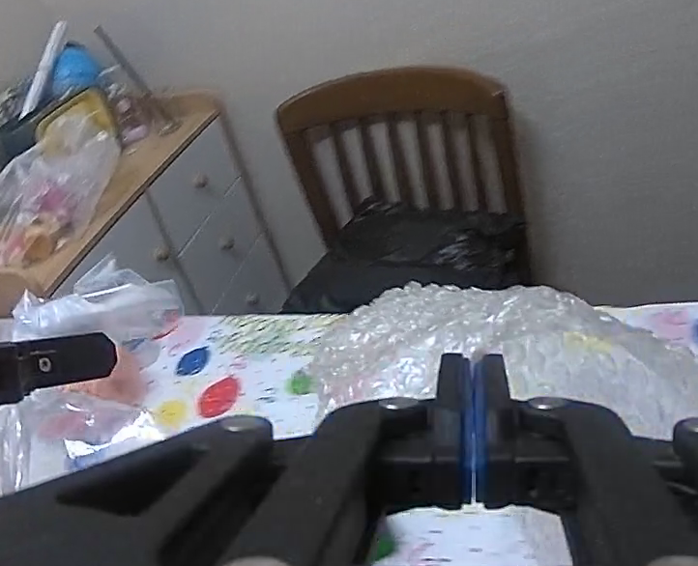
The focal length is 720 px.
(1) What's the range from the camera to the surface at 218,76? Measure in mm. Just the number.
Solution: 1358
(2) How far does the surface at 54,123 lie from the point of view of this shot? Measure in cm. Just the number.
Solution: 109
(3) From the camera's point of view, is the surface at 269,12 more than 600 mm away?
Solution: yes
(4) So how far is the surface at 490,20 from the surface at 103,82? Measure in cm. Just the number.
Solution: 74
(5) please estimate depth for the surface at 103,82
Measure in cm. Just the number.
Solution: 131
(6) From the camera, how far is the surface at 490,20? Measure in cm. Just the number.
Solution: 115
